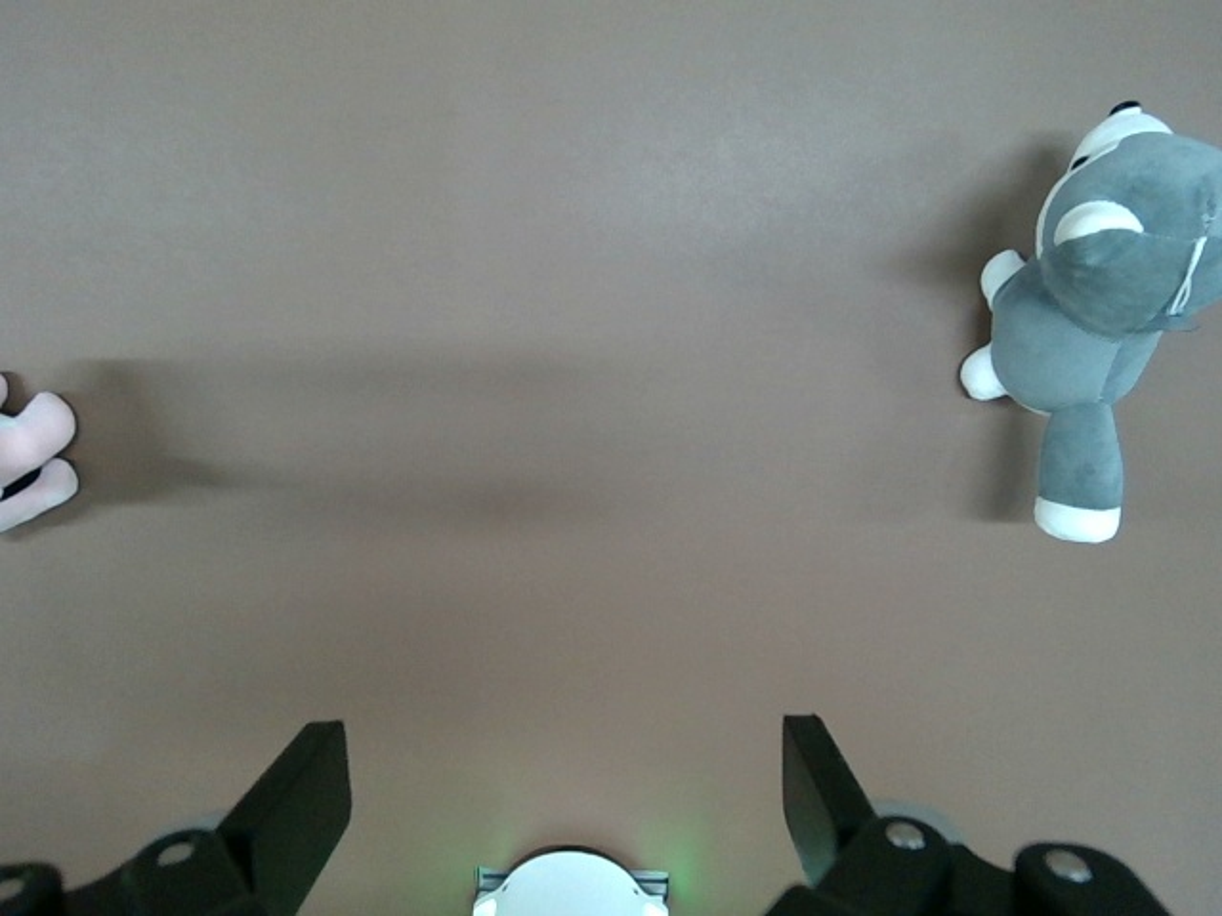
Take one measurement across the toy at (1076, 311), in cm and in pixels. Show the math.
Real size ≈ 12.2 cm
Edge pixels: (983, 270), (1156, 347)
Apparent size = √((1156 - 983)² + (347 - 270)²) = 189 px
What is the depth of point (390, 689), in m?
0.650
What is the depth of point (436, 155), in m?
0.534
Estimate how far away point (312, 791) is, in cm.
13.2
